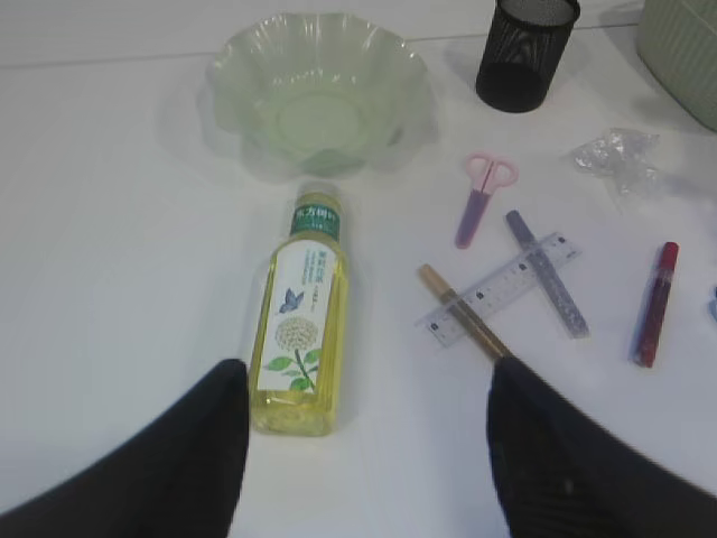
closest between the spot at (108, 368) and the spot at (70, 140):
The spot at (108, 368)
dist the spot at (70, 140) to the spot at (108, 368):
256 mm
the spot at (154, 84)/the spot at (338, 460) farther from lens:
The spot at (154, 84)
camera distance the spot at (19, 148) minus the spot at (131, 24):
-121 mm
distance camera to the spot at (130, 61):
623 mm
